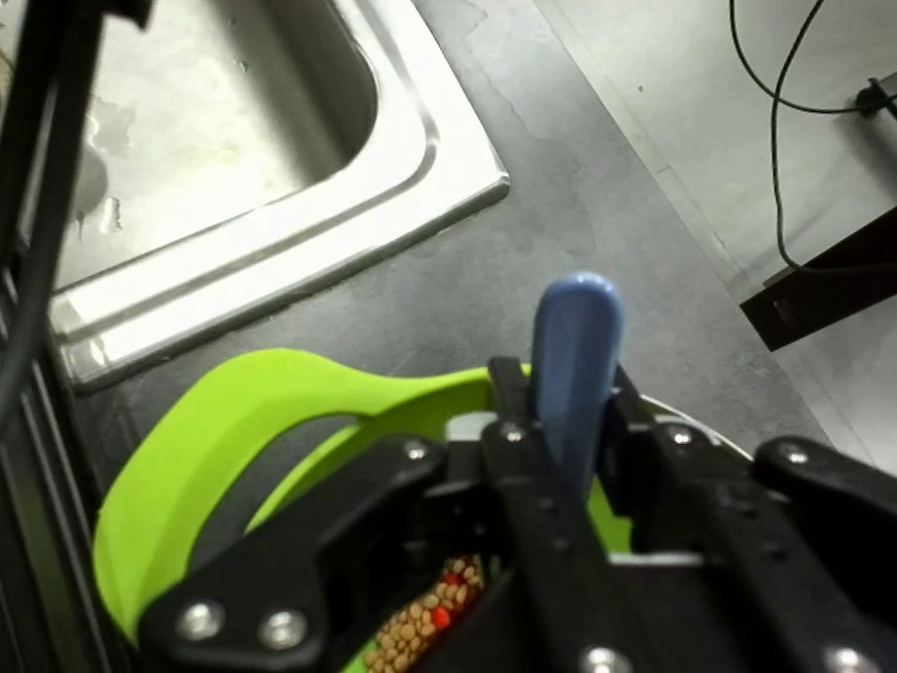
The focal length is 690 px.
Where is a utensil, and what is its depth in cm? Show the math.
Location: (580, 328)
Endpoints: (533, 378), (614, 387)
Apparent size = sqrt((614 - 533)^2 + (387 - 378)^2) = 81 px
True size ≈ 1.7 cm
Distance = focal length * true size / apparent size = 690 * 1.7 / 81 = 14.5 cm
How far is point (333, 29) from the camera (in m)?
0.345
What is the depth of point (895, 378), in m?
1.295
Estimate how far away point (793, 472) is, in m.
0.115
